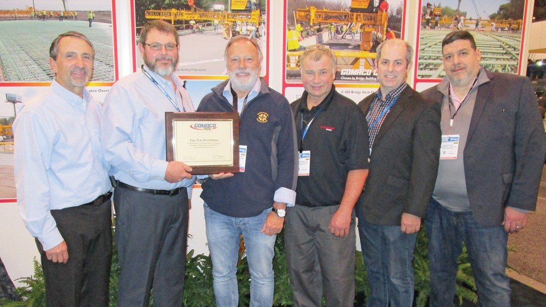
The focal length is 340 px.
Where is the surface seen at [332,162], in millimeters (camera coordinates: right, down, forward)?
(401, 63, 2301)

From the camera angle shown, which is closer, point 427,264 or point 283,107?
point 283,107

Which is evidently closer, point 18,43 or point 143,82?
point 143,82

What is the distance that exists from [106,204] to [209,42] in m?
1.88

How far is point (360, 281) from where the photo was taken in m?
3.38

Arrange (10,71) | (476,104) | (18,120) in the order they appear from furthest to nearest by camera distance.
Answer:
1. (10,71)
2. (476,104)
3. (18,120)

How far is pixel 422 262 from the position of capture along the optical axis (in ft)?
11.1

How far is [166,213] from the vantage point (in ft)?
7.04

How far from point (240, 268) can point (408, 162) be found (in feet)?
6.12

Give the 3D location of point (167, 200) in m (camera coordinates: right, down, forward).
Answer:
(-0.66, 0.30, 2.15)

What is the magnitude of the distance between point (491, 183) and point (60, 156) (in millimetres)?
2694

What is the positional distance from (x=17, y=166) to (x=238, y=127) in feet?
4.11

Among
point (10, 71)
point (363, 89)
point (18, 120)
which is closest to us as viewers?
point (18, 120)

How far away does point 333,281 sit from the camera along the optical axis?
7.75 ft

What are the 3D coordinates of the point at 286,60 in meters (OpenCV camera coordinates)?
(0.14, -0.96, 3.50)

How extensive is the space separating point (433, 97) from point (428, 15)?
1.80 m

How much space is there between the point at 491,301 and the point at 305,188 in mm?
1446

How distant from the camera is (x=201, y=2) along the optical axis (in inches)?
127

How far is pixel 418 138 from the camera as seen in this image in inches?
88.1

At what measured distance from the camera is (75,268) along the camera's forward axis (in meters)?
2.02

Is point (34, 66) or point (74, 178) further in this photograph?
point (34, 66)

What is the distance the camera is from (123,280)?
2154 mm

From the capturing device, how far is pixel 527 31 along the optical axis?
4.07 metres
